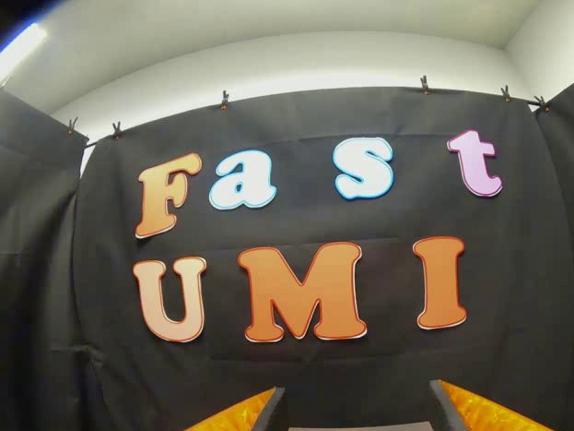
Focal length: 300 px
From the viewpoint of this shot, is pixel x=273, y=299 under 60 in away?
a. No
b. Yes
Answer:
b. Yes
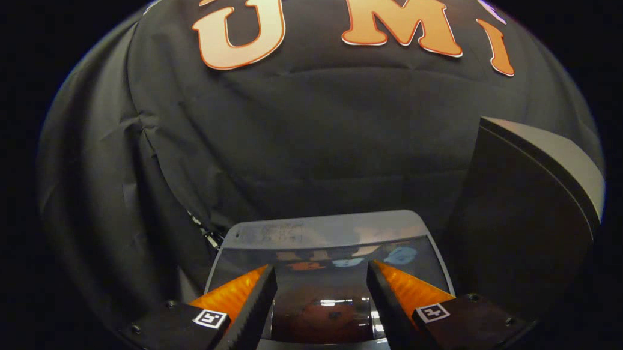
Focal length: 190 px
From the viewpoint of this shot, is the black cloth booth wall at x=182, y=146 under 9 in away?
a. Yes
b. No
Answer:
b. No
